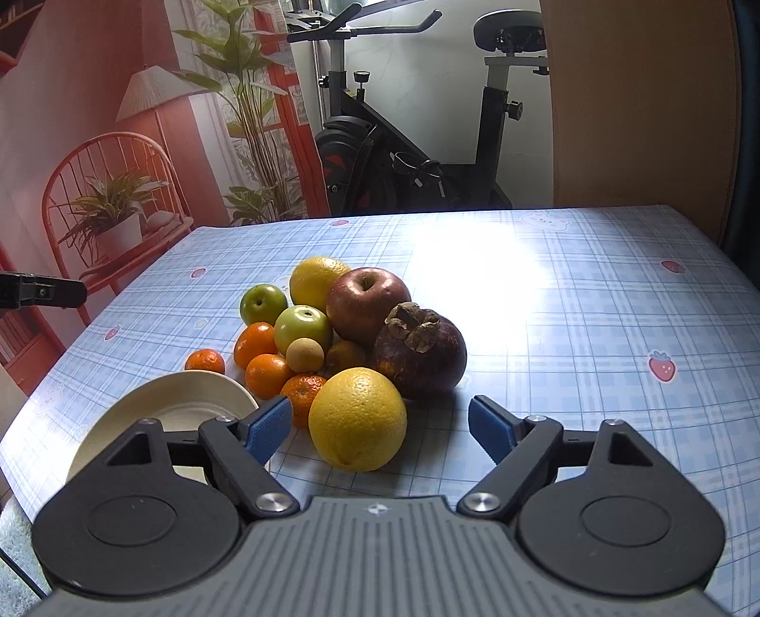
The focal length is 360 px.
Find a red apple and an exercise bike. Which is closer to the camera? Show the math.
Red apple: pixel (360, 301), depth ≈ 24.8 cm
Exercise bike: pixel (375, 170), depth ≈ 116.3 cm
Depths: 24.8 < 116.3
Answer: red apple
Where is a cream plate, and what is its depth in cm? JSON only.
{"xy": [185, 399], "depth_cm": 25.8}
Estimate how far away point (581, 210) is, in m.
0.42
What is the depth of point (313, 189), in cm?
119.7
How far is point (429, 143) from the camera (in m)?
1.28
